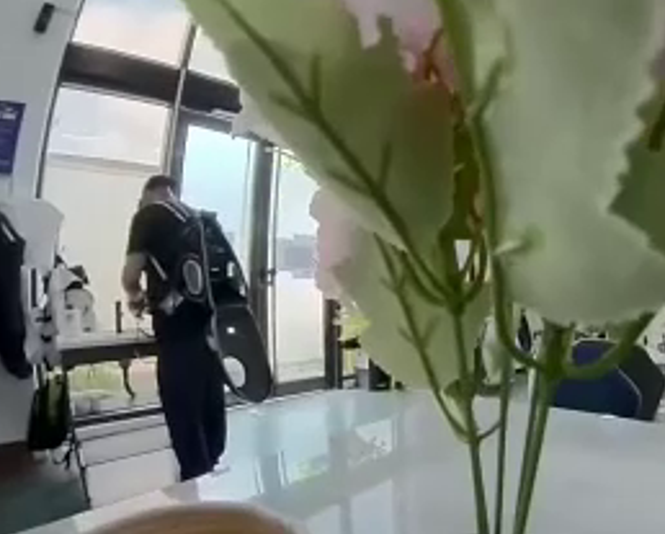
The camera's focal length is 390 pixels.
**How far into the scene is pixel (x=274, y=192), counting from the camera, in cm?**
404.4 cm

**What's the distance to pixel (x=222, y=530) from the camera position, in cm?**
25.2 cm

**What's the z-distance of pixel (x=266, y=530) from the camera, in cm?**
24.0 cm

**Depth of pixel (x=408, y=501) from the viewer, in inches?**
16.2 in

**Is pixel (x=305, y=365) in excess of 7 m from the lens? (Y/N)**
N

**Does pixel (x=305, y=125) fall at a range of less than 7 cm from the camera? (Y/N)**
N

